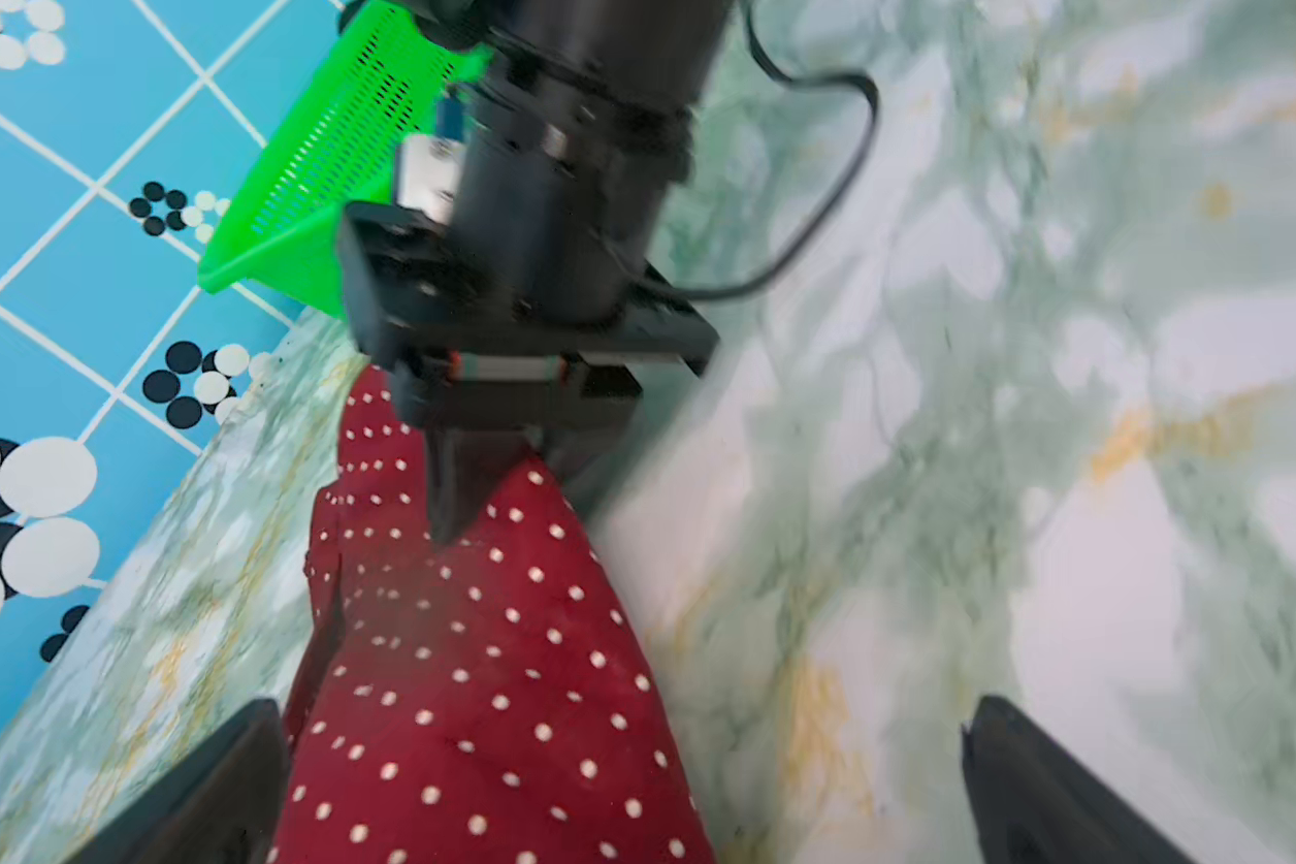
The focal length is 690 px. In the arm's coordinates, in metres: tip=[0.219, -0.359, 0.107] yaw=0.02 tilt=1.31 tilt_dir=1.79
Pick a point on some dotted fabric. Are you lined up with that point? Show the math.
Dotted fabric: at (490, 855)
Going straight down, the gripper lands at: (873, 862)
Offset right in the picture ≈ -0.057 m
Offset up in the picture ≈ -0.002 m
Picture right, in the arm's axes = (cos(yaw), sin(yaw)) = (cos(0.02), sin(0.02)) = (1.000, 0.020)
Picture up, in the arm's axes = (-sin(yaw), cos(yaw)) = (-0.020, 1.000)
Move = offset right × picture right + offset up × picture up = -0.057 × (1.000, 0.020) + (-0.002) × (-0.020, 1.000) = (-0.057, -0.003) m
Goal = tip + move = (0.219, -0.359) + (-0.057, -0.003) = (0.162, -0.362) m
Length of the move = √((-0.057)² + (-0.003)²) = 0.057 m
Lined up (within 0.02 m)? 0.057 ≥ 0.02, so no
